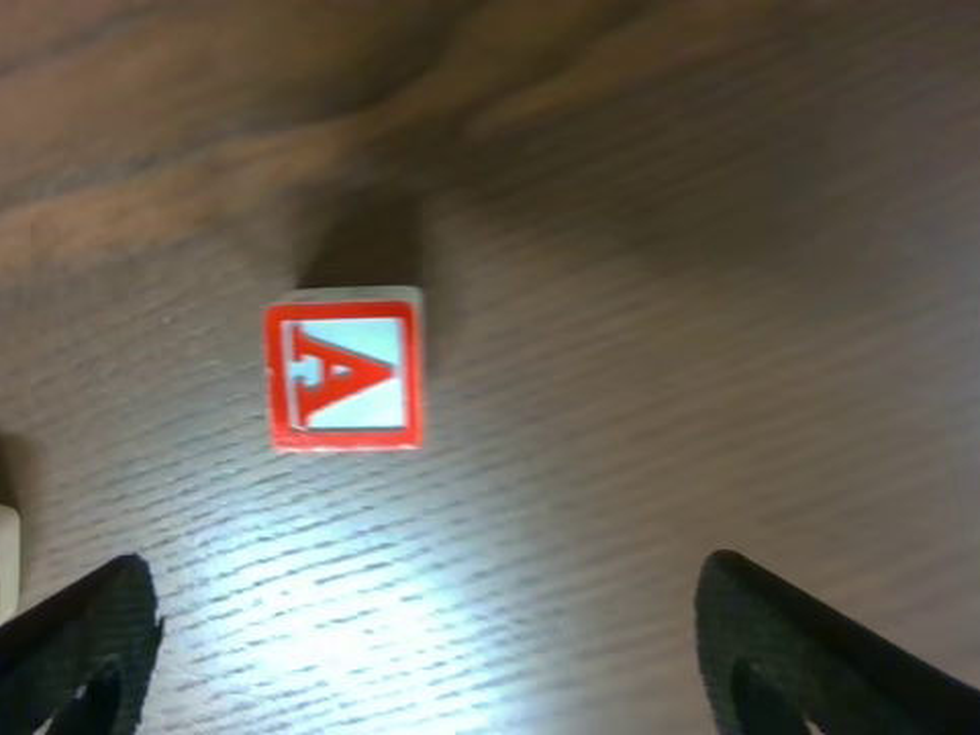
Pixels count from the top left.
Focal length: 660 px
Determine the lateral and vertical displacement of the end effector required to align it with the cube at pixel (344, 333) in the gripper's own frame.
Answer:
Relative to where the gripper currently aims, the cube at pixel (344, 333) lies 14 millimetres to the left and 24 millimetres up.
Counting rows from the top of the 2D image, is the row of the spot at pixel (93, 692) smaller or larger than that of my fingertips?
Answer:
The row number is larger for the spot at pixel (93, 692).
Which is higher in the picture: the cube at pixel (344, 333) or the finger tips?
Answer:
The cube at pixel (344, 333) is higher in the picture.
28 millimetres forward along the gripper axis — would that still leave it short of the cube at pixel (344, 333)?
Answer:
Yes.
